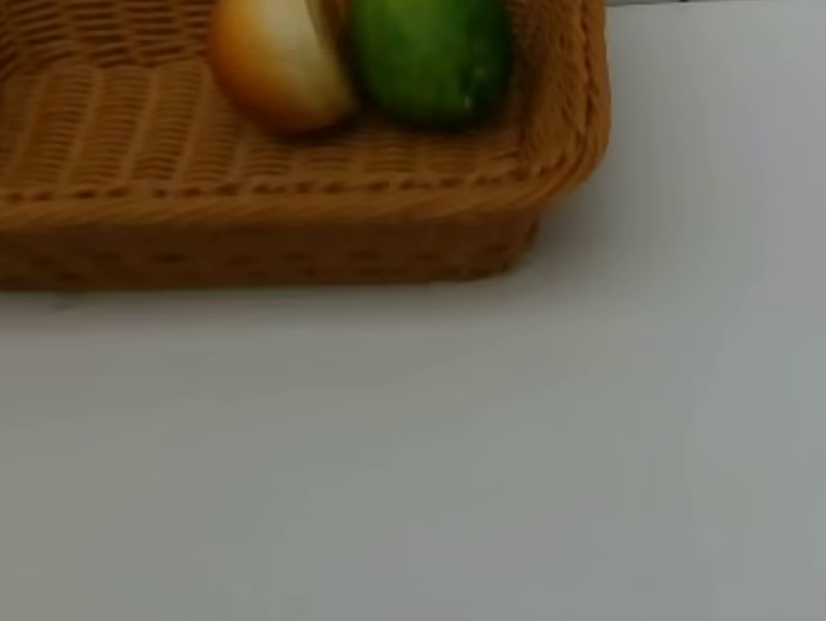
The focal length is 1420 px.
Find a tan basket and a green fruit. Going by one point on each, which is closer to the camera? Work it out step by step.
Tan basket: at (27, 123), depth ≈ 58.5 cm
Green fruit: at (430, 24), depth ≈ 52.2 cm
Depths: 52.2 < 58.5
Closer to the camera: green fruit
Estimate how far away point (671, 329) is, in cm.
48.8
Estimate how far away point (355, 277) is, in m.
0.51
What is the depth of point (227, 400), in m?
0.48
